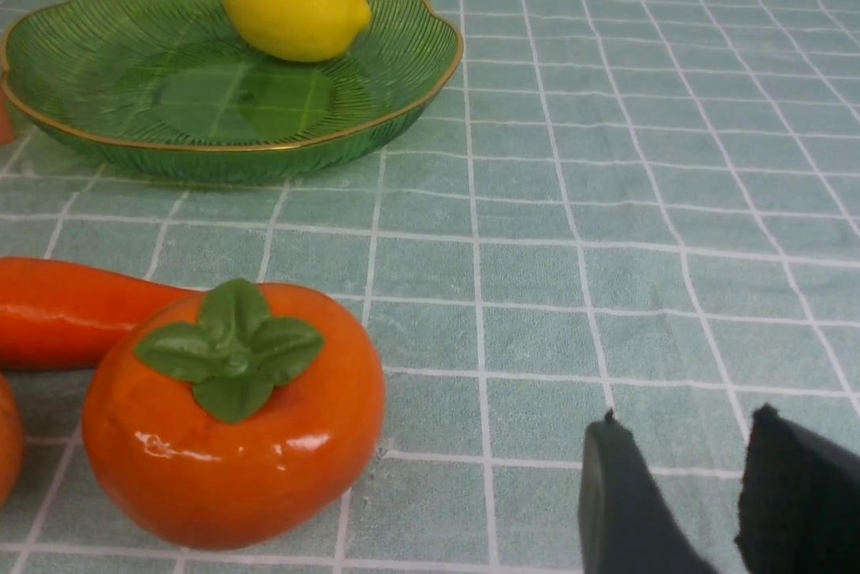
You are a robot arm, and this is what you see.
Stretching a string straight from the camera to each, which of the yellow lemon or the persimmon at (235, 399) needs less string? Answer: the persimmon
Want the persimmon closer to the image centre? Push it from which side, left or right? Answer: left
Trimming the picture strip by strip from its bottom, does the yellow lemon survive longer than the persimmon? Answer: yes
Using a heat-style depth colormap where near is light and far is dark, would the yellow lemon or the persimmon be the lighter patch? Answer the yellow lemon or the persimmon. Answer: the persimmon
